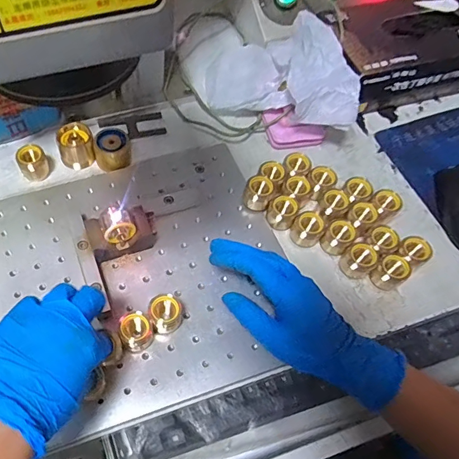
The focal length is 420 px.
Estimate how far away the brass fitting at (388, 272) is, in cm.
42.4
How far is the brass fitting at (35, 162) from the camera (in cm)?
47.1
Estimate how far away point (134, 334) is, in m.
0.368
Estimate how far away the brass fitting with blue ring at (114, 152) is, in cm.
48.1
